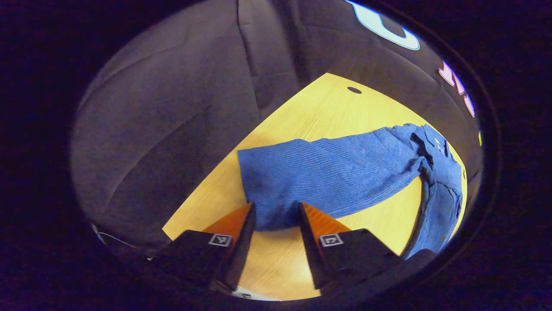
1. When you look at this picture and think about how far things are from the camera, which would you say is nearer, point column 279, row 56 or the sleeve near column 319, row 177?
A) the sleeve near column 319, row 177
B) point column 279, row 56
A)
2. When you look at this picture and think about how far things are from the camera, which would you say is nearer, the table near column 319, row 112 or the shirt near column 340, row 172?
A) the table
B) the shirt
B)
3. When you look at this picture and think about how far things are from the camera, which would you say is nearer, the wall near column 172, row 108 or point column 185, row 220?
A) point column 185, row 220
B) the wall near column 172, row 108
A)
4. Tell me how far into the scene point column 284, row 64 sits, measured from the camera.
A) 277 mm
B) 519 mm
B)
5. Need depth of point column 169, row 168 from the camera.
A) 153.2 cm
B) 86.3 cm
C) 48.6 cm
C)
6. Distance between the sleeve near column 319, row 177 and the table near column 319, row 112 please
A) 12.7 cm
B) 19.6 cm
B)
